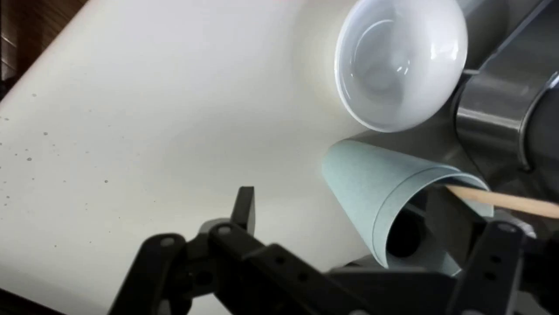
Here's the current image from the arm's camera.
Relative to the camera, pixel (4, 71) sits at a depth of 37.2 in.
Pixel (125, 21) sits 9.7 in from the camera.
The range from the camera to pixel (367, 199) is 9.2 in.
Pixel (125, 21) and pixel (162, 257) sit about 8.6 in from each other.
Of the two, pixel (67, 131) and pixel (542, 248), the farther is pixel (67, 131).
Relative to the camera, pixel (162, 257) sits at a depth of 3.9 in.
